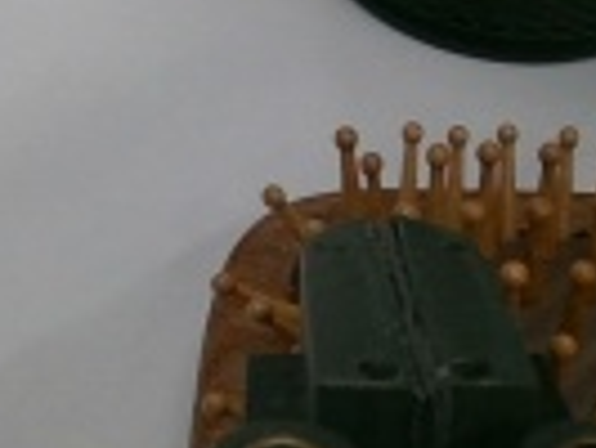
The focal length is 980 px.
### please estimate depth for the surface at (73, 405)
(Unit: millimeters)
142

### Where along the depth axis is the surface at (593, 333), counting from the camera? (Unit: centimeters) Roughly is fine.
13

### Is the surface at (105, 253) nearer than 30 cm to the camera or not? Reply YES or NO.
YES.

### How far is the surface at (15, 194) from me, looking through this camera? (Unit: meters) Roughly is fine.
0.16

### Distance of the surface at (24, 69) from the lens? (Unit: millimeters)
181

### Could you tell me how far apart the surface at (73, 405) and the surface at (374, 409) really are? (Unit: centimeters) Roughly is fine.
8

